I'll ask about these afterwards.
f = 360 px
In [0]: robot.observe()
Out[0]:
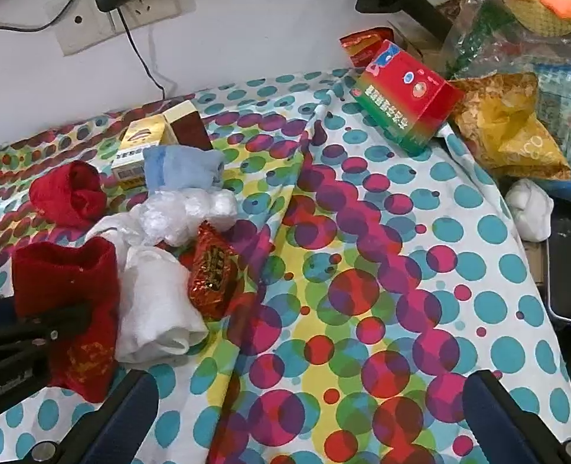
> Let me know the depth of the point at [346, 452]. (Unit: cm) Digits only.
16.8
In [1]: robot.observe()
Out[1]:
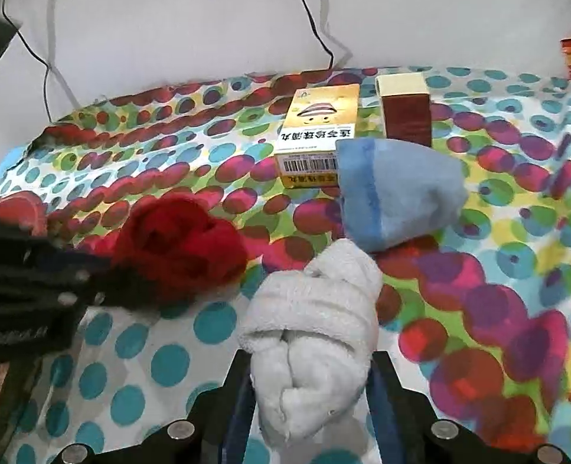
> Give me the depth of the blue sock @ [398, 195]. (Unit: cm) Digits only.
17.1
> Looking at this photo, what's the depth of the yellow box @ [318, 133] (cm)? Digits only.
22.6
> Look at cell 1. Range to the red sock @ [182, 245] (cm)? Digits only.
16.8
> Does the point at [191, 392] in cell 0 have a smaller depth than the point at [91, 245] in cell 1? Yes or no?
Yes.
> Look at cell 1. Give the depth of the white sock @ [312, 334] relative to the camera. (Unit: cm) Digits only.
10.4
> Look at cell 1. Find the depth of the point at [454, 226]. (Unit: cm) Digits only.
18.9
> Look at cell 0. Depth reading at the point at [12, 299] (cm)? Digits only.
16.6
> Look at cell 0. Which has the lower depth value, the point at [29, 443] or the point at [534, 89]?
point at [29, 443]
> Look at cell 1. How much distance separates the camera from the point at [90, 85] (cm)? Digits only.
41.0
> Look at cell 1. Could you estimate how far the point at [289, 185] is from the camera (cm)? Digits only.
24.0
